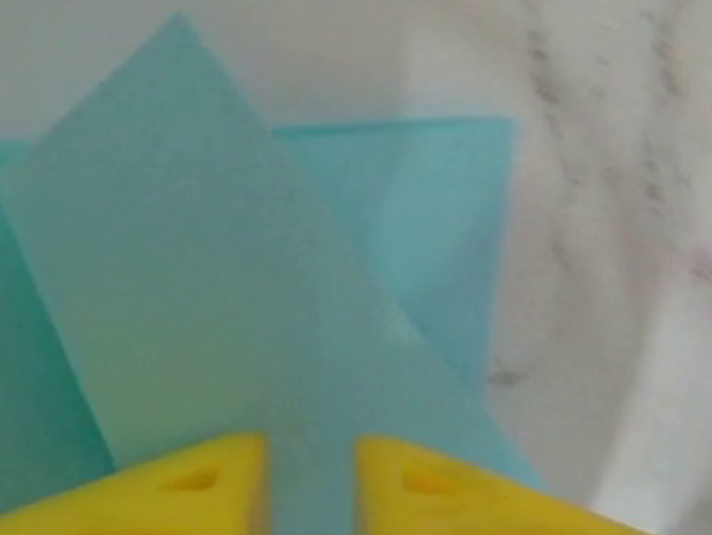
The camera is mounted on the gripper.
Query: Find the distance between the point at <309, 229> and the camera. (Unit: centimeters) No need to be exact. Format: JSON
Result: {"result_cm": 9}
Query: distance from camera to the point at <598, 22>, in centimeters? No need to be exact. Format: JSON
Result: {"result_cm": 13}
Query: Can you tell if the point at <326, 35> is closer to the camera than the point at <152, 165>? Format: JSON
Result: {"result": false}
Query: Compare the depth of the point at <160, 408> and the point at <600, 203>. Which is farther? Format: JSON
Result: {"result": "point at <600, 203>"}
Query: Is the separation between the point at <162, 195> and the camera under 3cm? Format: JSON
Result: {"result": false}
Query: Tell me how far it is between the point at <326, 35> and the point at <600, 203>. (Unit: centimeters) No need to be exact. Format: JSON
Result: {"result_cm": 7}
